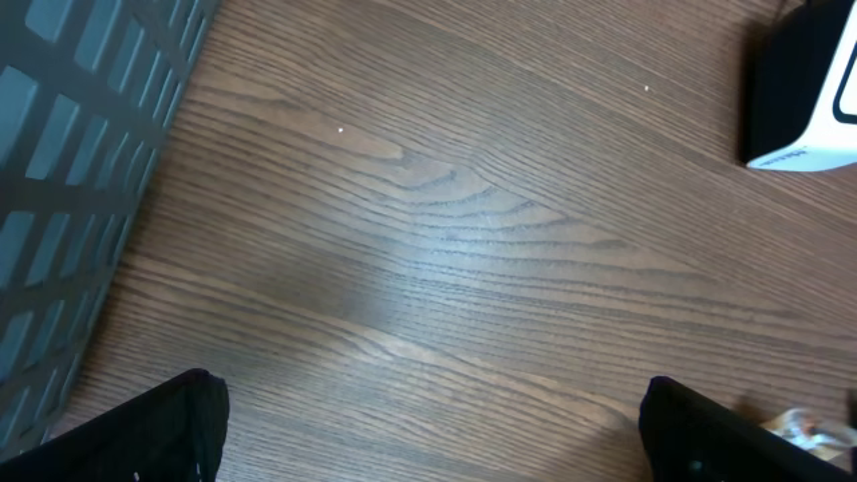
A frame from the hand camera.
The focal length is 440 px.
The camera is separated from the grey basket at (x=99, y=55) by 13.7 cm.
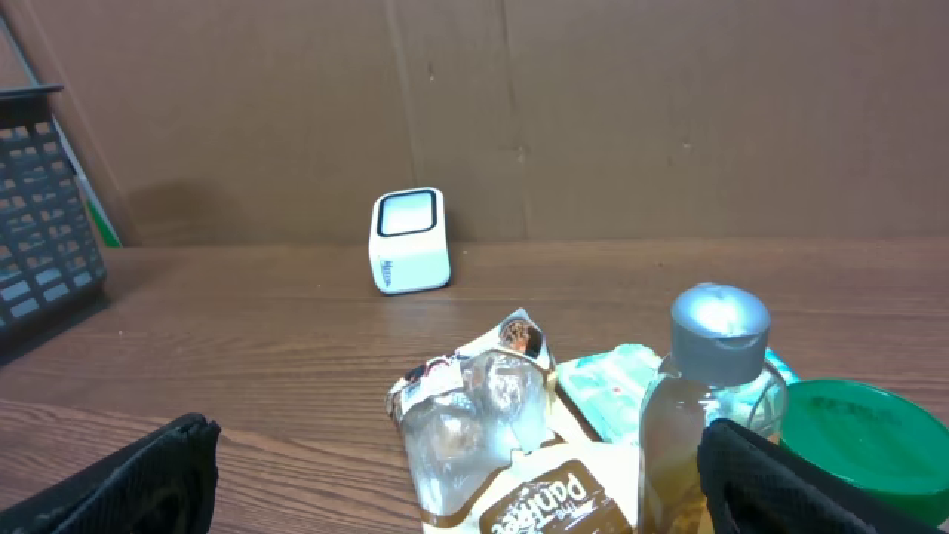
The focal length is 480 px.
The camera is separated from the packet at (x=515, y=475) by 26.9 cm.
